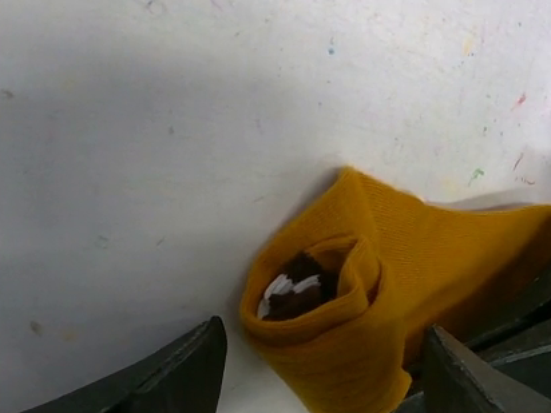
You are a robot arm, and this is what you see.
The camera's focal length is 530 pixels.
the mustard-orange fabric sock forward distance from tips along the gripper's pointing direction (inches) = 2
left or right from the jaws to the mustard-orange fabric sock = right
